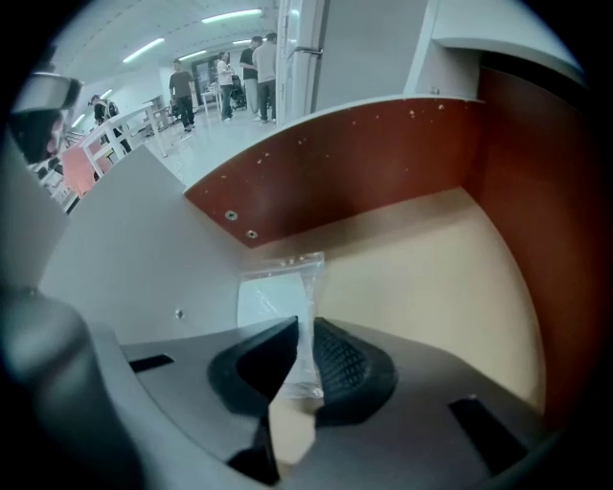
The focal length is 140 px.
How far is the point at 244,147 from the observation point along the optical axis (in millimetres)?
84

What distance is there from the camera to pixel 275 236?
0.158 metres

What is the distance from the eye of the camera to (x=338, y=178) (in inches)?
4.23

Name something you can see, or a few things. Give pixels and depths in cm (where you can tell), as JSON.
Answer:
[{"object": "clear plastic bag", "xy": [279, 291]}, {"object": "open drawer", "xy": [364, 162], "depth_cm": 9.7}]

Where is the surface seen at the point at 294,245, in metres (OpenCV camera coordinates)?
(-0.015, 0.000, 0.152)

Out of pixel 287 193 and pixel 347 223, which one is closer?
pixel 287 193

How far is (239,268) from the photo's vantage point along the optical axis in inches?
6.20

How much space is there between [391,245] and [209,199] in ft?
0.548

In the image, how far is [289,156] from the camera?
0.091 m

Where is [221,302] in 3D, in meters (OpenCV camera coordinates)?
(-0.086, 0.057, 0.126)

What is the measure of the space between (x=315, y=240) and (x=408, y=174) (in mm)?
107

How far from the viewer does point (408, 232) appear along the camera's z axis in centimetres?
11.8

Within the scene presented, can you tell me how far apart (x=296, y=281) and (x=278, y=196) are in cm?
8.1

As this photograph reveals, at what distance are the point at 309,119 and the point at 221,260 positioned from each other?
0.474ft

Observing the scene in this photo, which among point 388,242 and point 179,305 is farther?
point 388,242

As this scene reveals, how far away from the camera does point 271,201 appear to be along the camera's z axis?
120 mm

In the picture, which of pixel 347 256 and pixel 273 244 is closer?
pixel 347 256

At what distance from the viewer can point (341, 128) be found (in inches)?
3.05
